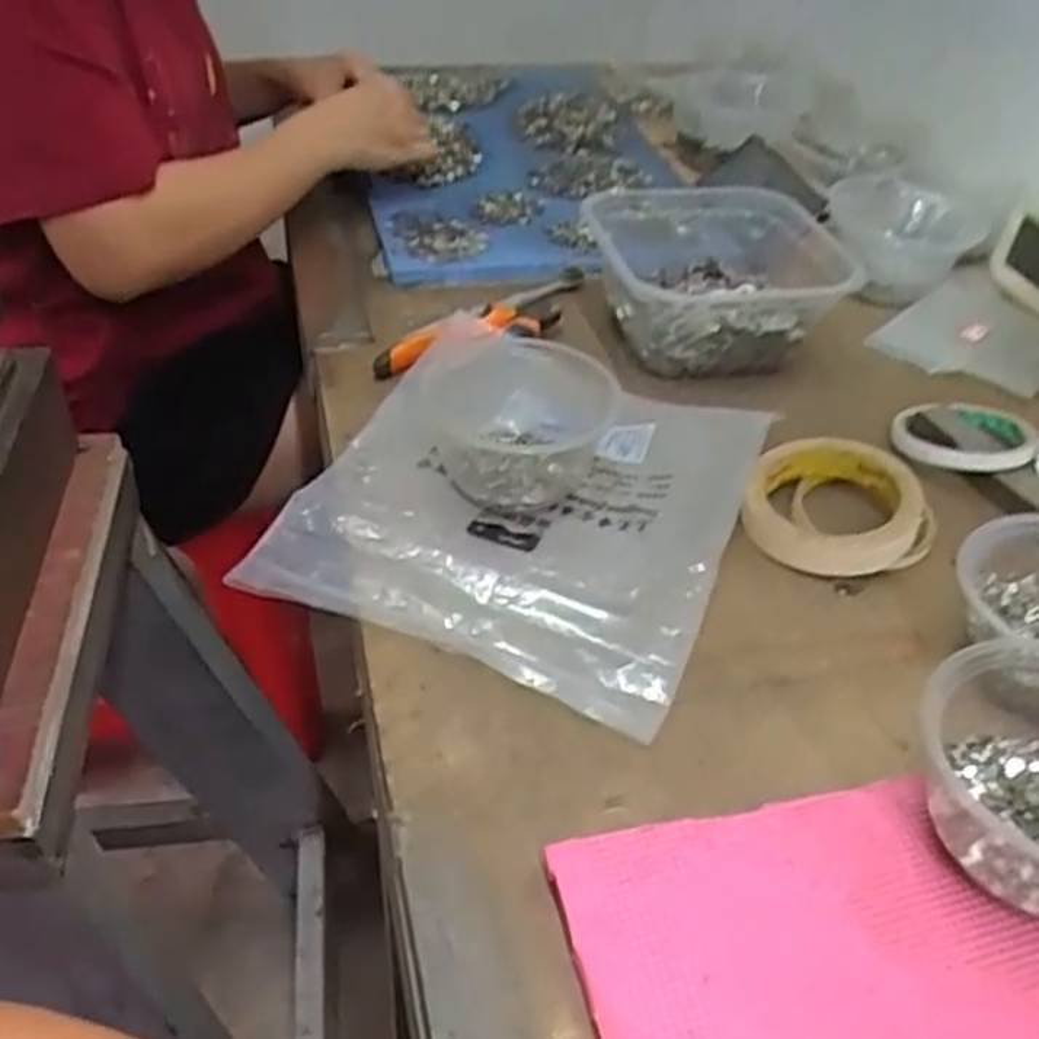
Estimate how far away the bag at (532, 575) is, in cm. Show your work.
Edges: (289, 499), (692, 652)
True span ≈ 25.0 cm
Apparent span = √((692 - 289)² + (652 - 499)²) = 431 px
Focal length ≈ 980 px
Depth = focal length · true span / apparent span = 980 · 25.0 / 431 = 56.8 cm
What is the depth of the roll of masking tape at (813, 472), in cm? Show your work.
Edges: (741, 513), (933, 513)
True span ≈ 11.4 cm
Apparent span = 933 - 741 = 192 px
Depth = focal length · true span / apparent span = 980 · 11.4 / 192 = 58.2 cm
